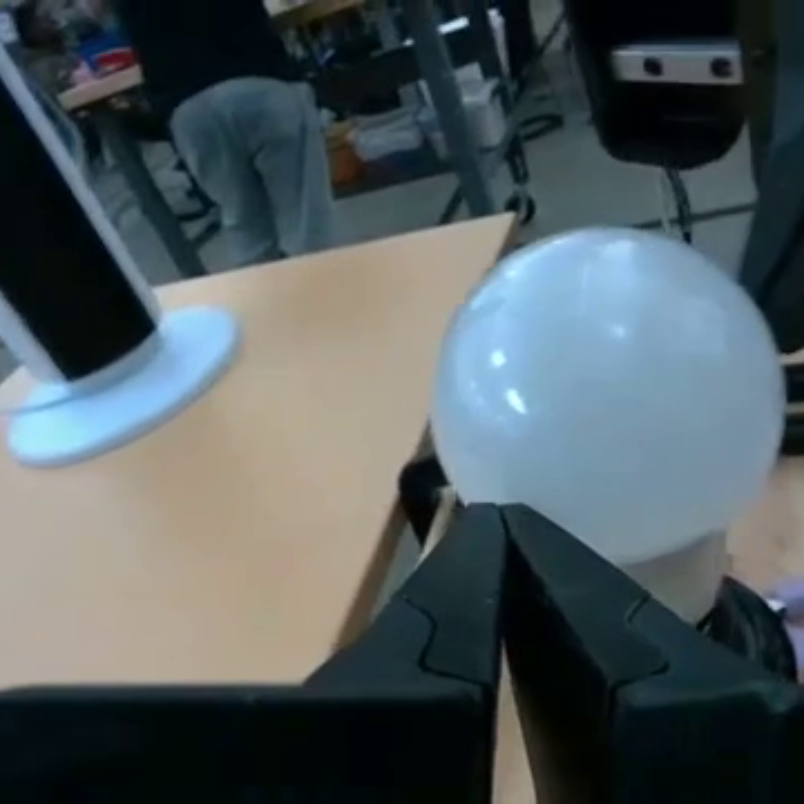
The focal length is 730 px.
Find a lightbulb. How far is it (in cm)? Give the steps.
Position in the image: (610, 391)
Edge pixels: (458, 310), (768, 475)
Size in pixels = sqrt((768 - 458)**2 + (475 - 310)**2) = 351 px
Real size ~ 5.7 cm
Depth = focal length * real size / size in pixels = 730 * 5.7 / 351 = 11.9 cm
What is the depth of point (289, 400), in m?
0.72
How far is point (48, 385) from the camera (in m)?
0.81
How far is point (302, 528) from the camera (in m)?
0.56
